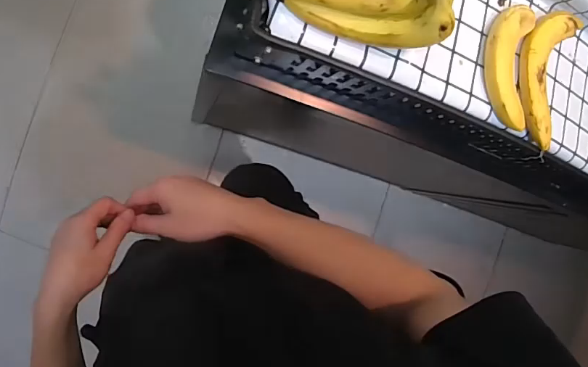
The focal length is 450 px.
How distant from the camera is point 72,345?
1.258 ft

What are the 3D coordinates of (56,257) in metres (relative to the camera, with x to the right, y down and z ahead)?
(-0.224, 0.077, 0.383)

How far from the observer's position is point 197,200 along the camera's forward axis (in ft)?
1.385

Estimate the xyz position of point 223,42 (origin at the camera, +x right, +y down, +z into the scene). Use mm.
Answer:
(-87, -182, 551)

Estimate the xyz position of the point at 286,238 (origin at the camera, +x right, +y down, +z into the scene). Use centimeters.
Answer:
(-0.6, 5.0, 40.5)

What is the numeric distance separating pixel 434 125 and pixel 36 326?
1.771 ft

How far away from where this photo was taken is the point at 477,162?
0.668 metres

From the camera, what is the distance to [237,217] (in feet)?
1.366

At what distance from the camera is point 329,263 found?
39.2 centimetres

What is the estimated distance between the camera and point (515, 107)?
1.717ft

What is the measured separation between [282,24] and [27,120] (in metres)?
1.110

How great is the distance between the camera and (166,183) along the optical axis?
43.6cm

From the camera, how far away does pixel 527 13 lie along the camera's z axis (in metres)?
0.519

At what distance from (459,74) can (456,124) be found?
10.1cm

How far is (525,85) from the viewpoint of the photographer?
52.7cm
